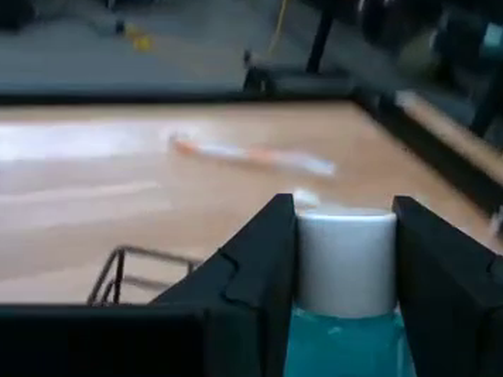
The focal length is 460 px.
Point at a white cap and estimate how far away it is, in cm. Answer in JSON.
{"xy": [342, 237], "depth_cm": 8.9}
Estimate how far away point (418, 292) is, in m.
0.08
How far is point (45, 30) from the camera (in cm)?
273.8
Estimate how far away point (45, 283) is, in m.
0.32
